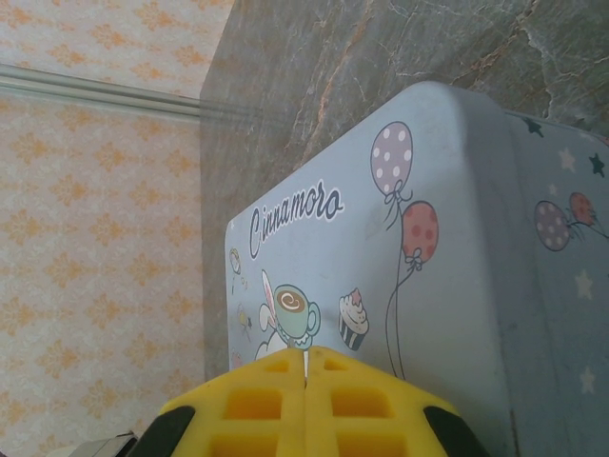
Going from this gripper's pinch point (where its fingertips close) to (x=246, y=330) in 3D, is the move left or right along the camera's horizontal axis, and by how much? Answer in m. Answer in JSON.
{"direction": "left", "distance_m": 0.030}

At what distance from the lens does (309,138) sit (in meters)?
0.292

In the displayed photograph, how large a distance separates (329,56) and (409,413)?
0.256 metres

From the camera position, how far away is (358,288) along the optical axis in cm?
10.1

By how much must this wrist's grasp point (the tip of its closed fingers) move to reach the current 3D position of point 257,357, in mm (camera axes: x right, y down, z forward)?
(-23, 23, 72)

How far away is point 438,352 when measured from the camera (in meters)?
0.076

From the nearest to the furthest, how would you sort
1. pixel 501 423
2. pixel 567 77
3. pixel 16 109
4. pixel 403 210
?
pixel 501 423, pixel 403 210, pixel 567 77, pixel 16 109

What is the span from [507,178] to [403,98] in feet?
0.098

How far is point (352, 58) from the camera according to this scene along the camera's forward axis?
0.792 ft

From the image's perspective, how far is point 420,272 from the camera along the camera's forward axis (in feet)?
0.266

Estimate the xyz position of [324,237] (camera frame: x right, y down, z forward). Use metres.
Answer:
(0.005, 0.004, 0.117)

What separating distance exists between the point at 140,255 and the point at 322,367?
0.680 m

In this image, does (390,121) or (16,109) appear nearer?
(390,121)

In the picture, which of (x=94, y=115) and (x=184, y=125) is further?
(x=184, y=125)

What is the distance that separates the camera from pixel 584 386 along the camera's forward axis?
71mm

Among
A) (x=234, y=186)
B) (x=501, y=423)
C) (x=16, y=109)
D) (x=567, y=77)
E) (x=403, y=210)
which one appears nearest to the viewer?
(x=501, y=423)

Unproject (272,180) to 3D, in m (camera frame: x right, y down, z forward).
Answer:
(-0.035, -0.044, 0.362)

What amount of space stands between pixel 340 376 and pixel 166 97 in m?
0.778

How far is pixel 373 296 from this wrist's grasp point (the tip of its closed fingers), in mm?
24

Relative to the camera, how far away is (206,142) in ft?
2.145

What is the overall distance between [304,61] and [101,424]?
0.638 metres

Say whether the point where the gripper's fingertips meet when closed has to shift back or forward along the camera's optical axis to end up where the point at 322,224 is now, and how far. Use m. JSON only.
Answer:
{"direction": "forward", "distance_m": 0.025}

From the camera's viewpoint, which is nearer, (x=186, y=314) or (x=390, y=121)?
(x=390, y=121)

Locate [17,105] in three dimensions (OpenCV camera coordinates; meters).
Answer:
(-0.509, -0.210, 0.645)

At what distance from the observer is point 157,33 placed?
58.4 centimetres

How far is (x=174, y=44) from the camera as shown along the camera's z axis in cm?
60.7

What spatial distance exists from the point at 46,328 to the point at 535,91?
2.350ft
